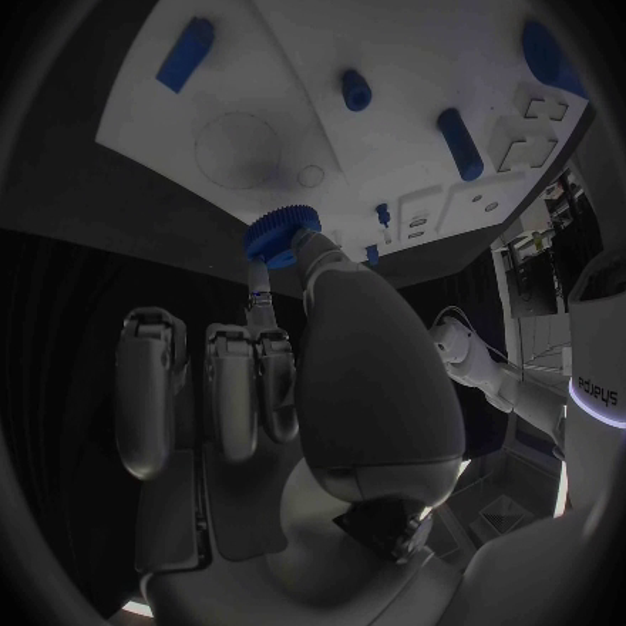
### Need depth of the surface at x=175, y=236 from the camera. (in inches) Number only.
7.2

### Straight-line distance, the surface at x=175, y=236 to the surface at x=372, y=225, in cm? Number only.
25.1

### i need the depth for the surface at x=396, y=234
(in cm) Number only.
27.5

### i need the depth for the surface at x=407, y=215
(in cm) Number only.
21.0

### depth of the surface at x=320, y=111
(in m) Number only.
0.082

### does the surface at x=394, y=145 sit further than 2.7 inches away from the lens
Yep.

